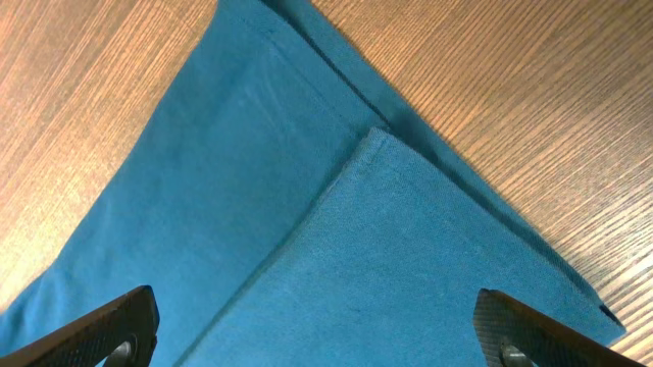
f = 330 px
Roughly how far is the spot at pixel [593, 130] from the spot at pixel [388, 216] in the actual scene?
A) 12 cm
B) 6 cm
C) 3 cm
A
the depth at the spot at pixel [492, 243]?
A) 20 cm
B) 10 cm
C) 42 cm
A
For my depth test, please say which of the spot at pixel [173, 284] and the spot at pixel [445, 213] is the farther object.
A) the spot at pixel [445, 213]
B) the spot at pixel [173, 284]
B
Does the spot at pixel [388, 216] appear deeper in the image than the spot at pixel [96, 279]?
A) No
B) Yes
A
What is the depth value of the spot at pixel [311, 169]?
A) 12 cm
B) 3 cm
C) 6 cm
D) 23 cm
D
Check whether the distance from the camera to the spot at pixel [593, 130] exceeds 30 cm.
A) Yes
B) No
B
